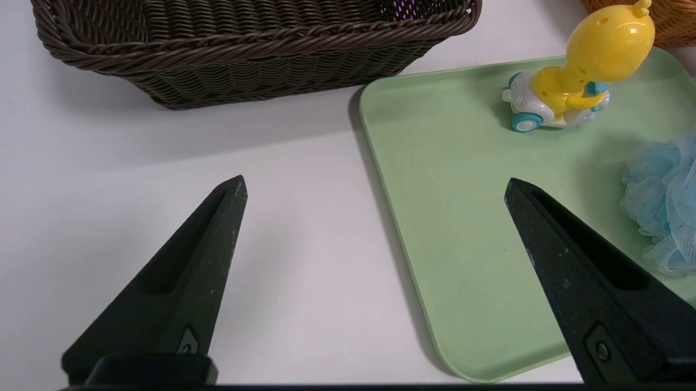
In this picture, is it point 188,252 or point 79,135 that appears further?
point 79,135

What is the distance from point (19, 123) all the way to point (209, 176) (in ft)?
0.542

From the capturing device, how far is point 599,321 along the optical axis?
7.6 centimetres

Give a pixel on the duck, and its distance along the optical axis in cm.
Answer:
(576, 81), 28.9 cm

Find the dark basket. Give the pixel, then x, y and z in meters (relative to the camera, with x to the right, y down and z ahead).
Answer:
(245, 55), at (-0.066, -0.092, 0.225)

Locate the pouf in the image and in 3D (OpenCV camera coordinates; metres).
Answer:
[663,201], at (0.259, 0.003, 0.284)

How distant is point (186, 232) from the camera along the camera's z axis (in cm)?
9.0

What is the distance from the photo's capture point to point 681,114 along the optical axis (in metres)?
0.379

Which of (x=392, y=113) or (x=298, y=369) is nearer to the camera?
(x=298, y=369)

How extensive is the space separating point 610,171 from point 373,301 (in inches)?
10.57

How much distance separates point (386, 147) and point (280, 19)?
0.174 metres

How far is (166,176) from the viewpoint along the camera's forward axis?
11.30 inches

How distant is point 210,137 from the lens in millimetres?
306

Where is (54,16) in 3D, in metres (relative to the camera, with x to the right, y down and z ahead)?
(-0.177, -0.110, 0.210)

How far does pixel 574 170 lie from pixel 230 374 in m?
0.346

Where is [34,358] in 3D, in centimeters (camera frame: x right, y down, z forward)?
(-20.5, 10.6, 22.8)

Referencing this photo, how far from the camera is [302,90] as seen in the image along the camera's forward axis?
1.069 ft

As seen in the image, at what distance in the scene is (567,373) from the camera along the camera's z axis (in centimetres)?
26.2

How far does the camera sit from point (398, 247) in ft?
0.942

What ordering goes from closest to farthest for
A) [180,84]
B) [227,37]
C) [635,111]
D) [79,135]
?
[227,37] < [180,84] < [79,135] < [635,111]
